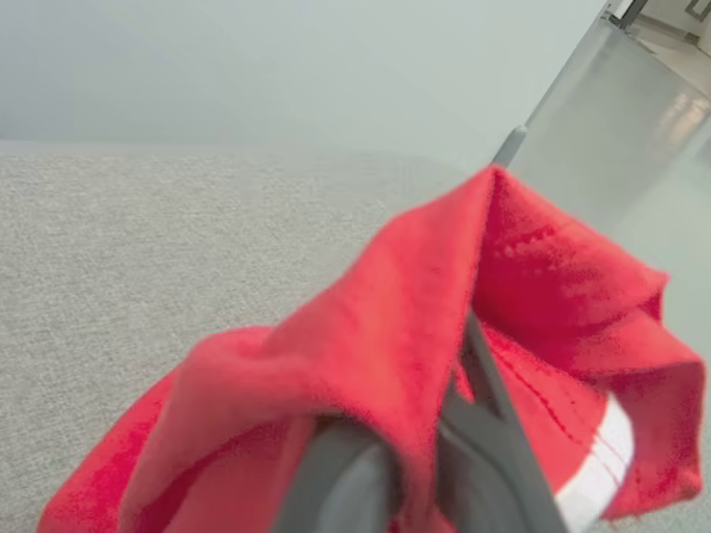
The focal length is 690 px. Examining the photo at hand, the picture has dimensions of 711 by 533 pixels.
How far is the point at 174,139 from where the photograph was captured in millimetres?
892

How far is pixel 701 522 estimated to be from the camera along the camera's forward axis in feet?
1.440

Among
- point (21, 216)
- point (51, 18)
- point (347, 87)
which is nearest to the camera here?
point (21, 216)

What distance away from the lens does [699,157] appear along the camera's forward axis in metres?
2.959

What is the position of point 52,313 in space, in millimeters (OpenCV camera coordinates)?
(-139, 22, 322)

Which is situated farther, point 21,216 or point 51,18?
point 51,18

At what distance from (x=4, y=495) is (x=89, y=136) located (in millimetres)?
642

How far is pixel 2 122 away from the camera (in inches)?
29.52

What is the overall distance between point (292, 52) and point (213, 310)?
23.82 inches

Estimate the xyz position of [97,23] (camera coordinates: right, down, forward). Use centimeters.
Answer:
(-26.7, -25.4, 72.8)

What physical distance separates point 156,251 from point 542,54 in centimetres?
97.4

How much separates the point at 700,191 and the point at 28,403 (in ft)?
9.071

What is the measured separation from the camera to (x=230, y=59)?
851 millimetres

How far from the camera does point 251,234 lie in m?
0.439

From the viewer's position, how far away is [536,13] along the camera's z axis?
1093mm

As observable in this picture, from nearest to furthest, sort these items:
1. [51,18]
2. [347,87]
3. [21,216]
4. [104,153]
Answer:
[21,216] → [104,153] → [51,18] → [347,87]

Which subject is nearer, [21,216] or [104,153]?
[21,216]

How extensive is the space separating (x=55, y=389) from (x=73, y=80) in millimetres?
561

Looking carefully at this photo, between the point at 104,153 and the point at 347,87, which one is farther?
the point at 347,87

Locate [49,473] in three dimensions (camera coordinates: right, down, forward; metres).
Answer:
(-0.116, 0.079, 0.265)

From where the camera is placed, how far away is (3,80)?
2.359 ft

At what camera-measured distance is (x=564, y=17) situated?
3.752 feet

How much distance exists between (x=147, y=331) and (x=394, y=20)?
729 mm
